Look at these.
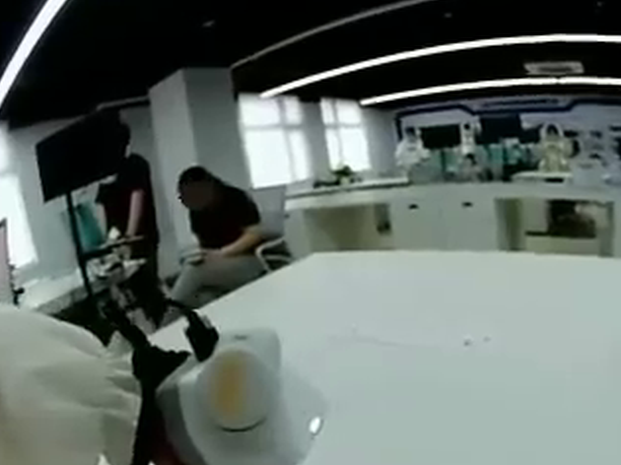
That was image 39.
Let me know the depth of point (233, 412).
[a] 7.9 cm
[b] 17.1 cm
b

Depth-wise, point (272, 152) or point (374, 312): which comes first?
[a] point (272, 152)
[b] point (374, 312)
b

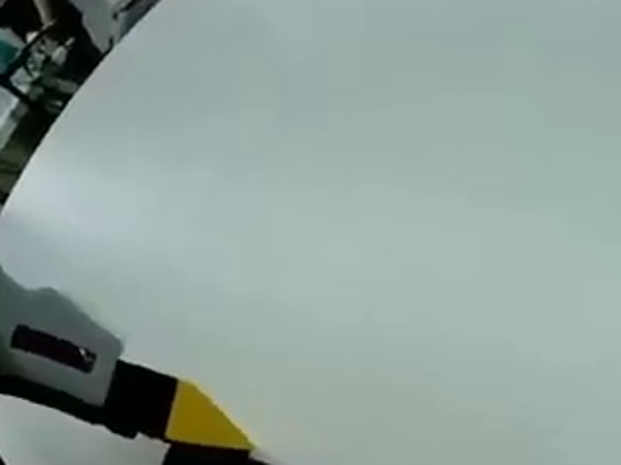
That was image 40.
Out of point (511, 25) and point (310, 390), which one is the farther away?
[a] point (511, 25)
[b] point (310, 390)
a

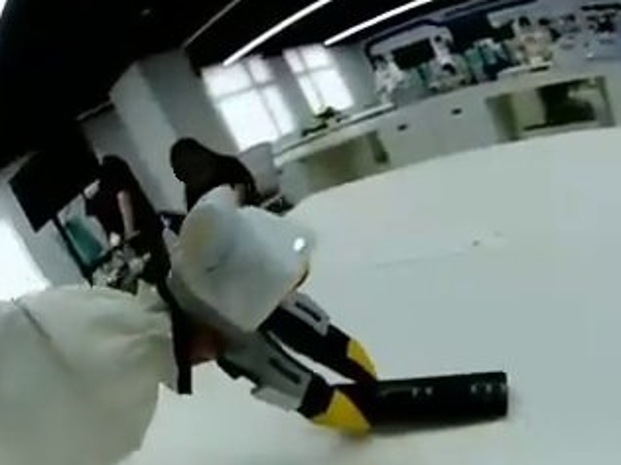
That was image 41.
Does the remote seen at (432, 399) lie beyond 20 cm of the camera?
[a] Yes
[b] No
a

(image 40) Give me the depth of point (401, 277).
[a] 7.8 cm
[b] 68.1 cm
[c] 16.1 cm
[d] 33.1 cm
c

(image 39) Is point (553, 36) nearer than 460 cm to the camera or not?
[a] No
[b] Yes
b

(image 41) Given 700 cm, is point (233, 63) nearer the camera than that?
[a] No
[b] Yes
b

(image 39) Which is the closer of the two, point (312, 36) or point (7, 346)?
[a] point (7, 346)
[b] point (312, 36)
a

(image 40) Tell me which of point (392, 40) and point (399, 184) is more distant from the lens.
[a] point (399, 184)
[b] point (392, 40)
b

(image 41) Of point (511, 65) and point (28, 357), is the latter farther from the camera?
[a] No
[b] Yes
a

